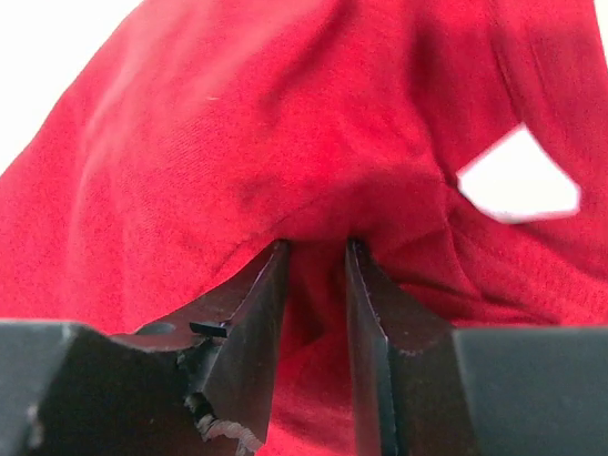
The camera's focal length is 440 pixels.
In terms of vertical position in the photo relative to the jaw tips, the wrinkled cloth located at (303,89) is further up.
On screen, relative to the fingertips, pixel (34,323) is lower.
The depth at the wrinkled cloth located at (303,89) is 5.3 inches.
